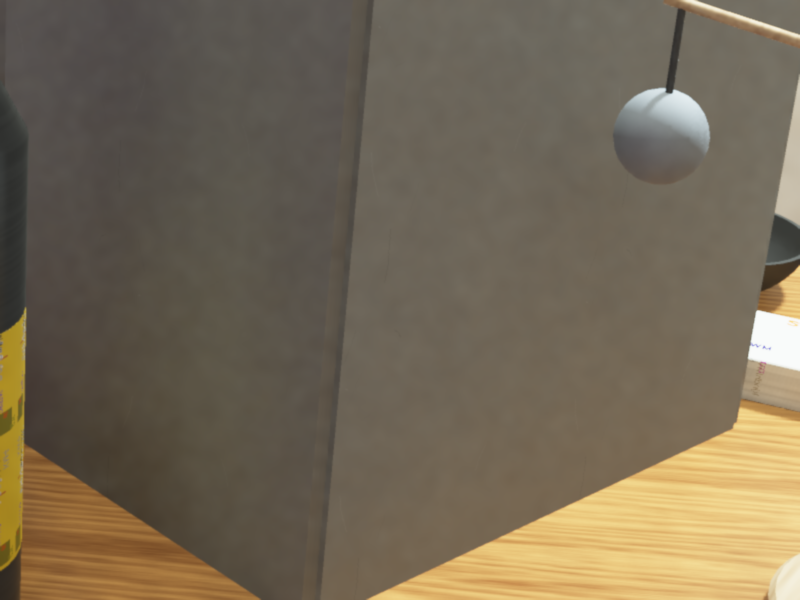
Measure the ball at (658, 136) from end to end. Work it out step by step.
Real span: about 4.1 cm
Edge pixels: (614, 141), (708, 131)
Apparent span = sqrt((708 - 614)^2 + (141 - 131)^2) = 95 px
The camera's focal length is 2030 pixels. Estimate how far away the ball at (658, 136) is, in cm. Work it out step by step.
Depth = focal length * real span / apparent span = 2030 * 4.1 / 95 = 87.6 cm
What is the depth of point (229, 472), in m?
0.947
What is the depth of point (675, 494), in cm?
108.3
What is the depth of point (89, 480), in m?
1.033
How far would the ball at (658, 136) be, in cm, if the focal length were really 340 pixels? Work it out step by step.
Depth = focal length * real span / apparent span = 340 * 4.1 / 95 = 14.7 cm
